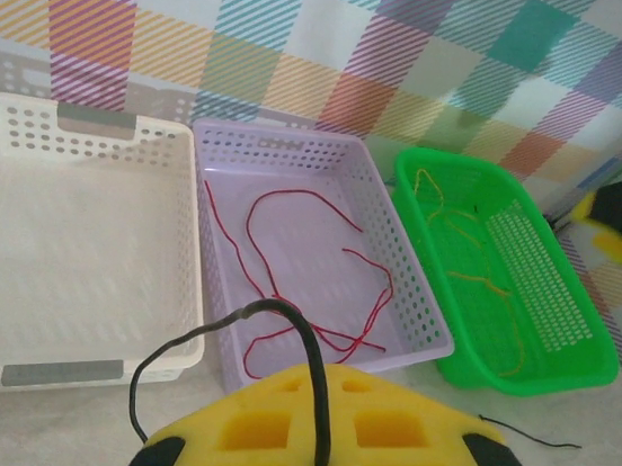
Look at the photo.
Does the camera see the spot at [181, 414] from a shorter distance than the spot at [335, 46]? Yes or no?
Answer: yes
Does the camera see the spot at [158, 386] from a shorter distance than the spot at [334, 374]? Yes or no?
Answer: no
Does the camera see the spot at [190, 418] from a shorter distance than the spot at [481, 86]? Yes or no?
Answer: yes
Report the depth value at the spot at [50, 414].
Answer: roughly 38.4 cm
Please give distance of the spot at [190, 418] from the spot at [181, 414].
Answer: roughly 39.5 cm
